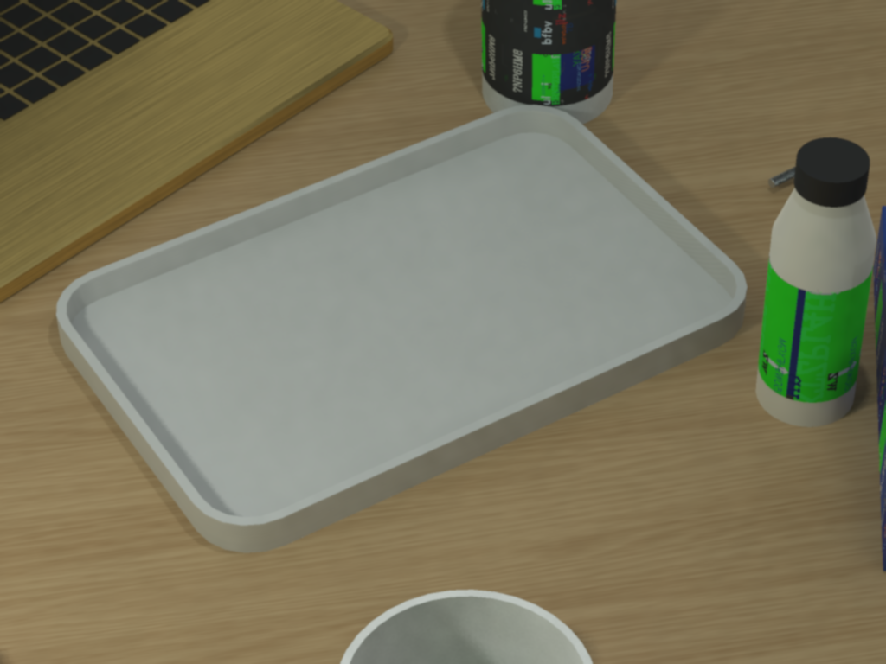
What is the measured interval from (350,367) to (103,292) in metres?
0.128

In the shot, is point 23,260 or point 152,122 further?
point 152,122

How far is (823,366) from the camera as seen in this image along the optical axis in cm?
101.6

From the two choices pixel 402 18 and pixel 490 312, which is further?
pixel 402 18

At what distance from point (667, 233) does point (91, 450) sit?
0.297 meters

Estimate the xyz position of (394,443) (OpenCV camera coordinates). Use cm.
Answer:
(-2.1, 4.9, 103.4)

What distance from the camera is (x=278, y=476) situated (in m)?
1.020

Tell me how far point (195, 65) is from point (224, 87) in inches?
1.02

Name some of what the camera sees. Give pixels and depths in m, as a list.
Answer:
- tray [394, 322]: 1.091 m

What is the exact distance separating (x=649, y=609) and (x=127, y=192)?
0.353 meters

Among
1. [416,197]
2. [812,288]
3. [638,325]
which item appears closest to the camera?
[812,288]

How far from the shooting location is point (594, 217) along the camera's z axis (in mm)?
1145

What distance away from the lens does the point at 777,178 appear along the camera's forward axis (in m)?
1.157

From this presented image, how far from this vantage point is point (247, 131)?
1.188m

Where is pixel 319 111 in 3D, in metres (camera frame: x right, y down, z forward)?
(-0.064, -0.114, 1.216)

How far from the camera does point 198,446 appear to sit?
1034mm

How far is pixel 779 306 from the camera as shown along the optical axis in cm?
100.5

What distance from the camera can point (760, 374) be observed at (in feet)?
3.426
